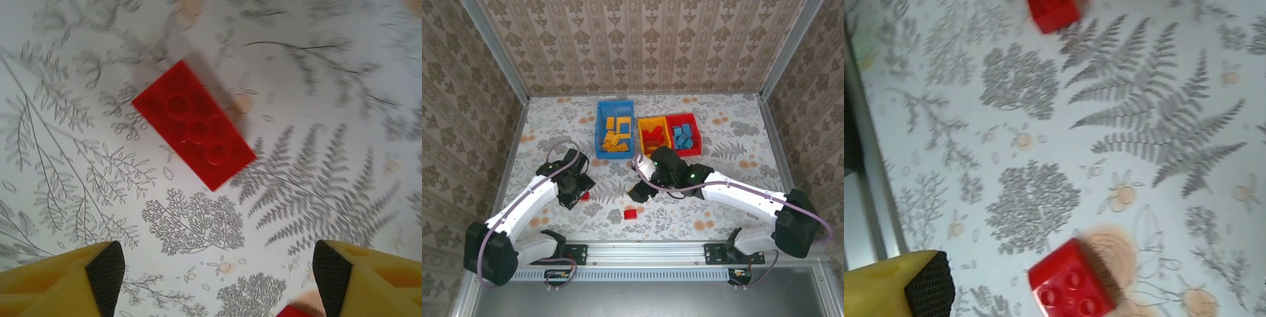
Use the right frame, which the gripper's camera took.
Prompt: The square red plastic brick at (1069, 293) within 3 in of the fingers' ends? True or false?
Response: False.

